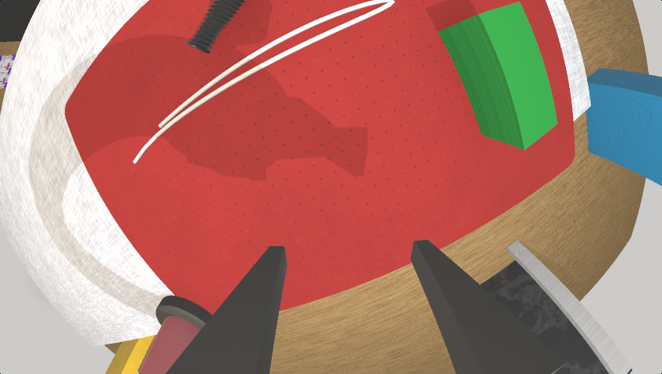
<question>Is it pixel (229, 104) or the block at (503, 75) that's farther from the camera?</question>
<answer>Pixel (229, 104)</answer>
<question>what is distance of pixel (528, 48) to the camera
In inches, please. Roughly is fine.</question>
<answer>4 inches</answer>
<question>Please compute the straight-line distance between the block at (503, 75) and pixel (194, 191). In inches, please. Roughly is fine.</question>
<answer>9 inches</answer>
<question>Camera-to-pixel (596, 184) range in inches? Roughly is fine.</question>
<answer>46 inches</answer>
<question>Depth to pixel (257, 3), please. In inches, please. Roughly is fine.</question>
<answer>5 inches</answer>
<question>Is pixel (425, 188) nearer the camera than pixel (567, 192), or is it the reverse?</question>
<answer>Pixel (425, 188)</answer>
